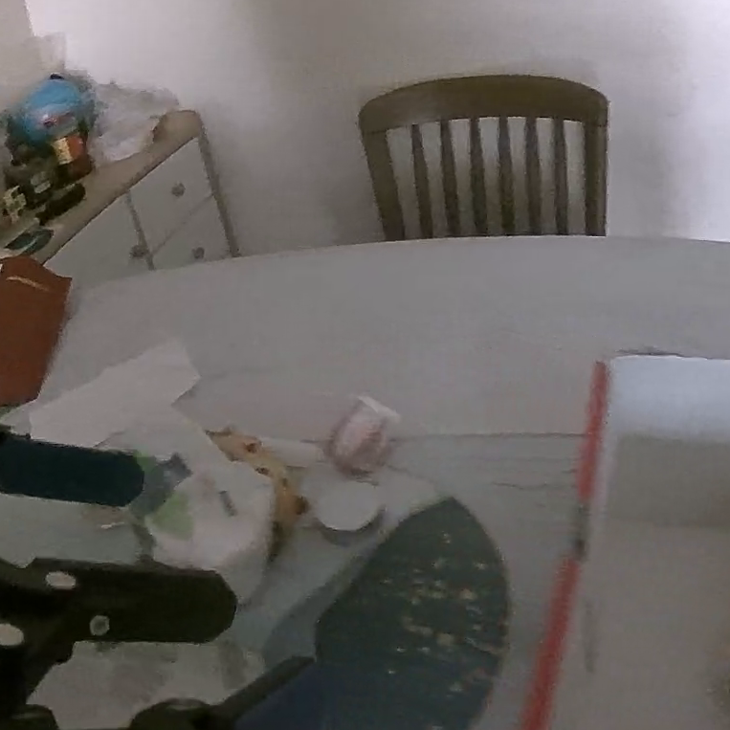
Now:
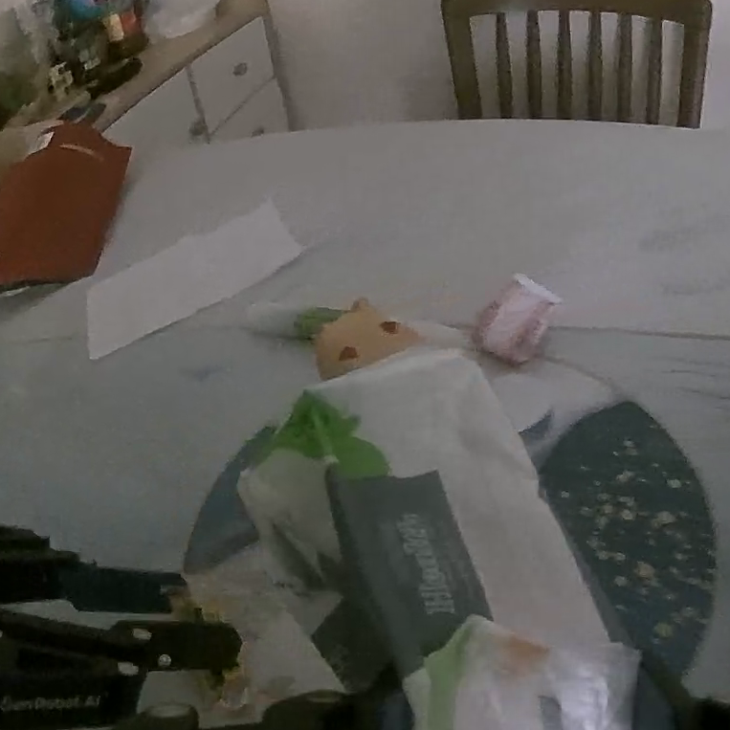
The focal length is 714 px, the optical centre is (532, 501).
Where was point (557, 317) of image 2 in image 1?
[398, 429]
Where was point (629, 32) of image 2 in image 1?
[534, 132]
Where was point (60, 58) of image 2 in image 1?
[14, 182]
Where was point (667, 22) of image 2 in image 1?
[566, 121]
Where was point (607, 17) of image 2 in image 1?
[513, 121]
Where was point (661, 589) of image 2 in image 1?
[457, 655]
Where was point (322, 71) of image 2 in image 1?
[255, 187]
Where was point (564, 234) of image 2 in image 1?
[419, 351]
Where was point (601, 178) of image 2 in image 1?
[460, 294]
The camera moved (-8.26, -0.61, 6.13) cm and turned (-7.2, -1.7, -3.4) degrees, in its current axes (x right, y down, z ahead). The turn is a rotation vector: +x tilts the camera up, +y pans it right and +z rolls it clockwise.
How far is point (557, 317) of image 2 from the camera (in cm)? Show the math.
Match in image 1: (398, 429)
Lens distortion: small
With the camera's turn undone = (398, 429) rotated by (7.2, 1.7, 3.4) degrees = (424, 330)
Parallax in x = 424 - 557 = -133 px
Pixels from centre = 424 - 532 = -108 px
Depth = (focal length * move right - pixels from centre * move ahead) / parallax = (714 * (-8.26) - (-108) * 6.13) / (-133) = (-5897.64 - (-662.04)) / (-133) = -5235.6 / (-133) = 39.4 cm
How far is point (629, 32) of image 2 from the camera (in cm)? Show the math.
Match in image 1: (534, 132)
Lens distortion: too large to triangulate
Depth ~ 99.5 cm
